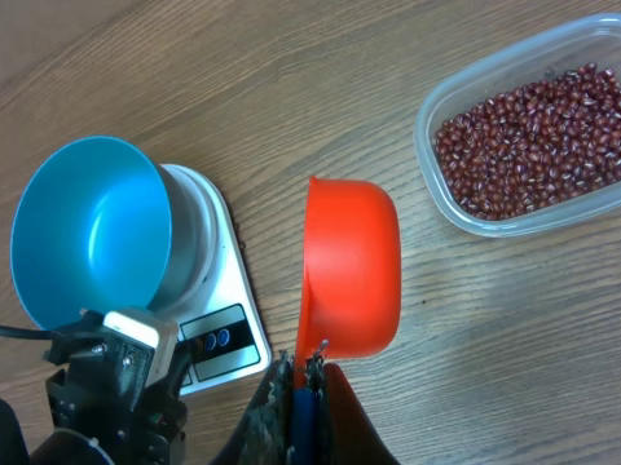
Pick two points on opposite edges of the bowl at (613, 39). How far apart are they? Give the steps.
Real span ≈ 12.1 cm
Opposite edges: (525, 41), (594, 214)
Span in pixels = √((594 − 525)² + (214 − 41)²) = 186 px
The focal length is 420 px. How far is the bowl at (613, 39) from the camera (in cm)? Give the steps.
Depth = focal length × real span ÷ span in pixels = 420 × 12.1 ÷ 186 = 27.3 cm
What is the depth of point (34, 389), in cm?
46.2
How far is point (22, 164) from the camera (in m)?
0.514
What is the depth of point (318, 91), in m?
0.399
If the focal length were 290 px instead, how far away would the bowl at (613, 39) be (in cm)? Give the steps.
Depth = focal length × real span ÷ span in pixels = 290 × 12.1 ÷ 186 = 18.9 cm
